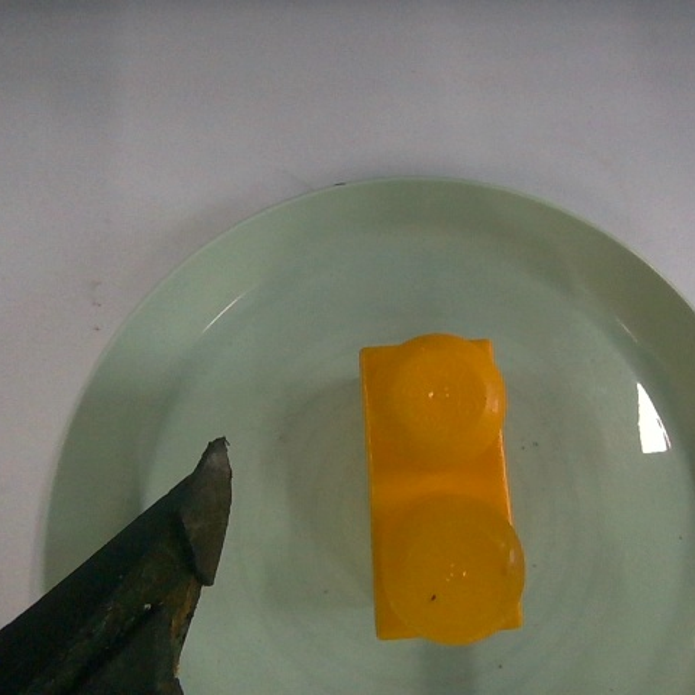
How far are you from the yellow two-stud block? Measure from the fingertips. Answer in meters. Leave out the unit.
0.005
